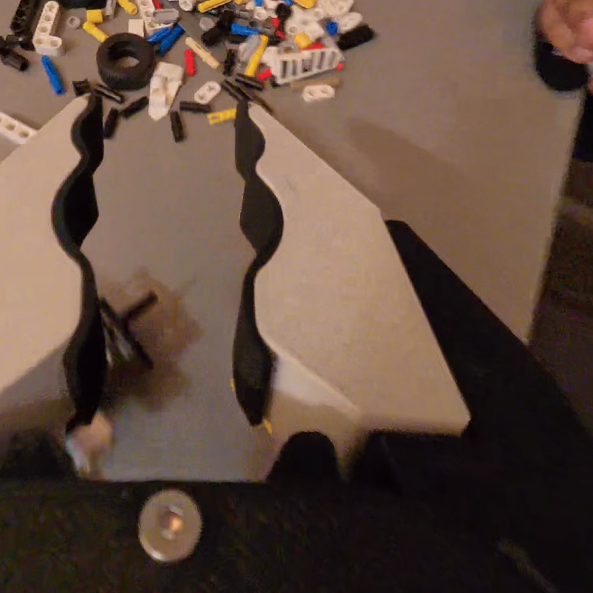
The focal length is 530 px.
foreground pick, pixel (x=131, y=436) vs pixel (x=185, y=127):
pixel (x=131, y=436)
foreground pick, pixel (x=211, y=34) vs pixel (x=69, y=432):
pixel (x=69, y=432)
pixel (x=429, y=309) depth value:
86 mm
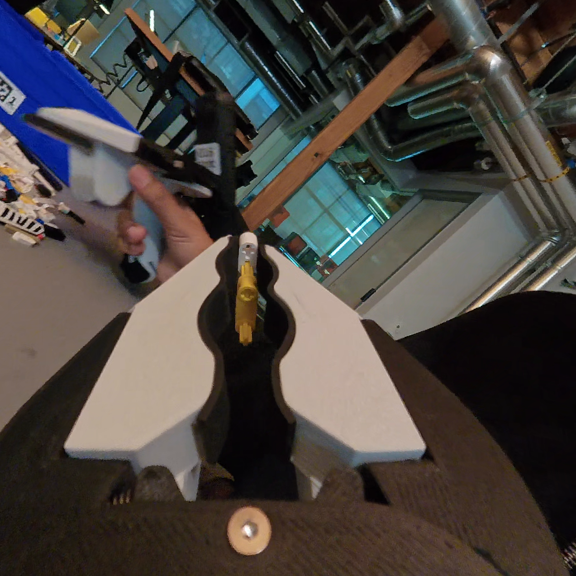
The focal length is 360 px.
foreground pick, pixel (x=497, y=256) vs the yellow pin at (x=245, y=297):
the yellow pin at (x=245, y=297)
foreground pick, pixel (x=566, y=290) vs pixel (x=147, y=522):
pixel (x=147, y=522)
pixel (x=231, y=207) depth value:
385 mm
